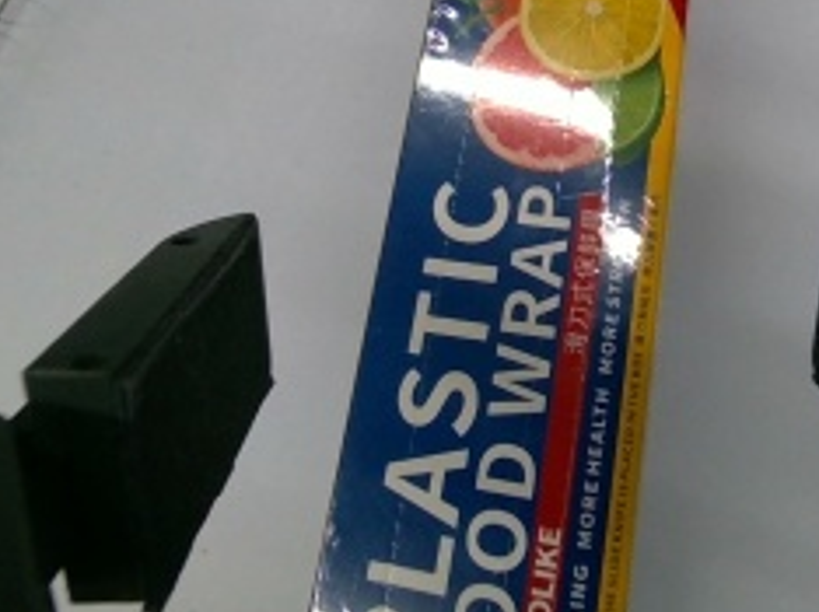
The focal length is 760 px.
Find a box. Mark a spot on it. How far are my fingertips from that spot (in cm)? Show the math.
Where the fingertips would meet: at (538, 247), depth ≈ 11.2 cm
Box: at (491, 456), depth ≈ 12.8 cm
Forward = object depth - fingertip depth = 12.8 - 11.2 = 1.6 cm
Right of the fingertips ≈ -0.7 cm
Down from the fingertips ≈ 3.6 cm
Straight-line distance = √(forward² + right² + down²) = √(1.6² + (-0.7)² + 3.6²) = 4.0 cm
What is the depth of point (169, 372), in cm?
6.9
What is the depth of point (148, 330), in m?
0.07
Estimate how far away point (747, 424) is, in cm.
18.4
